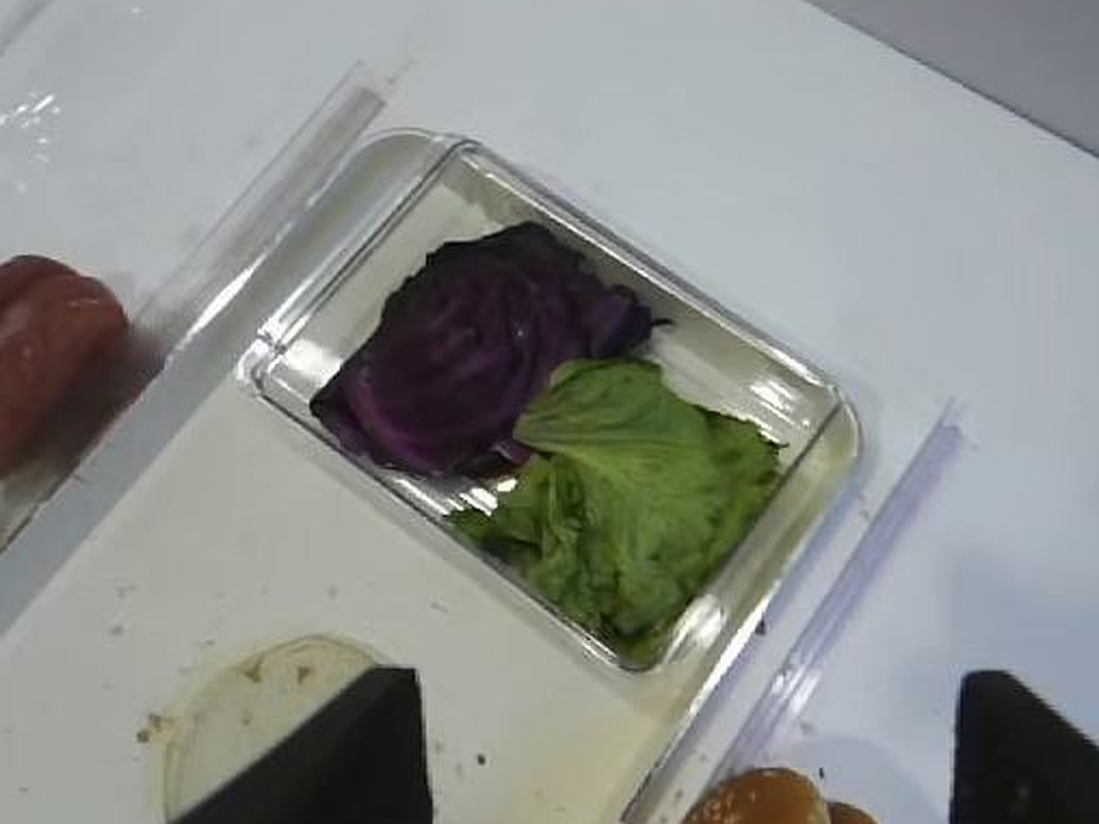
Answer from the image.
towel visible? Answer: Nope.
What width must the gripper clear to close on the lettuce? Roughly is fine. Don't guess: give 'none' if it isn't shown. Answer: ~10 cm.
